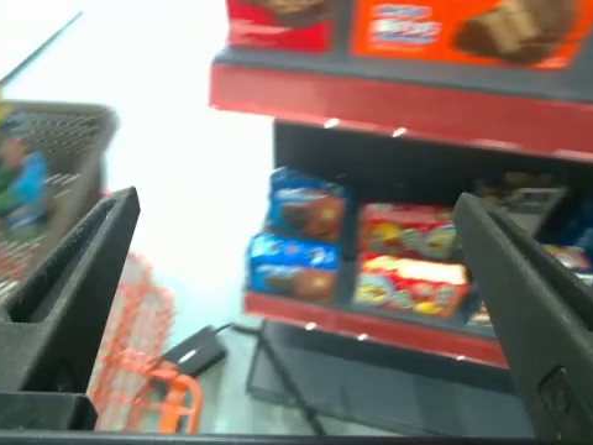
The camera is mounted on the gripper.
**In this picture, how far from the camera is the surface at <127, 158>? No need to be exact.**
I'd estimate 1.55 metres.

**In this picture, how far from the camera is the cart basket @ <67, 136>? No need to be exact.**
0.39 metres or so.

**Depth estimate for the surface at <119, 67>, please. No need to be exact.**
I'd say 1.91 metres.

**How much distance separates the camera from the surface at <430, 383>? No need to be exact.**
The depth is 0.97 metres.

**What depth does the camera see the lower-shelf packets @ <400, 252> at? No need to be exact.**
It's 0.69 metres away.

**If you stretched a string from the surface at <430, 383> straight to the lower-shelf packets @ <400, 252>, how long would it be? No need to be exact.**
Straight line: 0.45 metres.

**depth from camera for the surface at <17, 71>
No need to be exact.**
It's 1.82 metres away.

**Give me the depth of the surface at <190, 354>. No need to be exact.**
The camera is 1.04 metres from the surface at <190, 354>.

